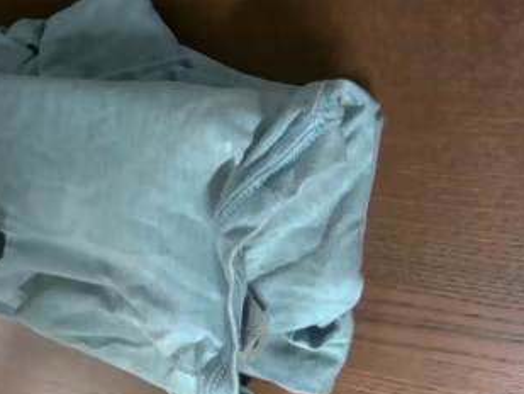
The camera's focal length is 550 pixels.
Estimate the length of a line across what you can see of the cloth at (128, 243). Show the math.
Physical size ≈ 15.5 cm
Edge pixels: (78, 348), (215, 63)
Size in the image = sqrt((215 - 78)^2 + (348 - 63)^2) = 316 px
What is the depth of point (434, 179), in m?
0.23
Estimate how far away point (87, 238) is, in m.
0.24
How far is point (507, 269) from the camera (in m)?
0.23
